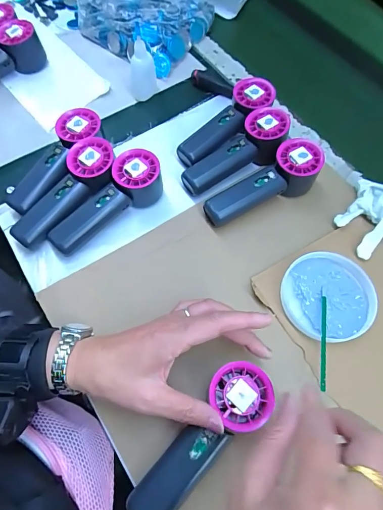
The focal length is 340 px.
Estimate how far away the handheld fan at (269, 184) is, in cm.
41.9
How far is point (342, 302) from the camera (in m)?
0.37
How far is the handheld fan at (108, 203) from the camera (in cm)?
40.8
